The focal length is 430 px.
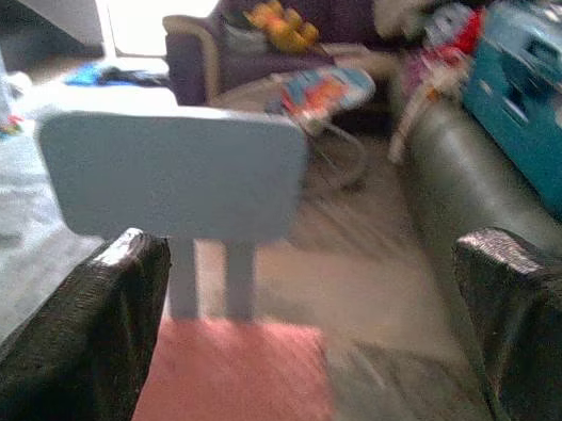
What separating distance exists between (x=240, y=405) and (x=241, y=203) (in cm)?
25.8

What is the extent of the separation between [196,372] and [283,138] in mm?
322

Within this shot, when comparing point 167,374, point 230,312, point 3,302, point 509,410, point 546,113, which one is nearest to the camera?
point 509,410

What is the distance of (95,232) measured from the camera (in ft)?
1.991

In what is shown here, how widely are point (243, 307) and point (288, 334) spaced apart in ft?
0.273

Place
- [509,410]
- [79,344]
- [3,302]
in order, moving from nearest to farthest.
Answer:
[79,344], [509,410], [3,302]

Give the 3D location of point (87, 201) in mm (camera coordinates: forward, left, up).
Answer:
(588, 263, 12)

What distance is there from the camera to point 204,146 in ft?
1.856

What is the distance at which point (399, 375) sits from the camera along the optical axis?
944 mm

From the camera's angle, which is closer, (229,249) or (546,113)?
(229,249)

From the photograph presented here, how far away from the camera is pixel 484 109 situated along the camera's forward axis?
1014mm

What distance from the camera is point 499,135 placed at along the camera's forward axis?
931mm

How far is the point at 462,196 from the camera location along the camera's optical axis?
926 mm

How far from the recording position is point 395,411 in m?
0.879

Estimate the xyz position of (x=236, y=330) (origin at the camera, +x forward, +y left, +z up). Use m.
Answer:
(0.614, 0.064, -0.172)

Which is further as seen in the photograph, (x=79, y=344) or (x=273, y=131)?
(x=273, y=131)

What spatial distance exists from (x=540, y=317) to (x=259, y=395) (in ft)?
1.682

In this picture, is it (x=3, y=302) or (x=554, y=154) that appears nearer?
(x=554, y=154)

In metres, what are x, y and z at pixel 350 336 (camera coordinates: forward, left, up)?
(1.025, -0.165, -0.299)

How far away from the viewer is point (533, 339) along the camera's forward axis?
0.074 meters

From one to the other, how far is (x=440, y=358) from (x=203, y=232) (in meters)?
0.677

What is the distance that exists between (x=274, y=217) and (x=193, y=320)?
0.190 meters

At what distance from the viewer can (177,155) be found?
568mm
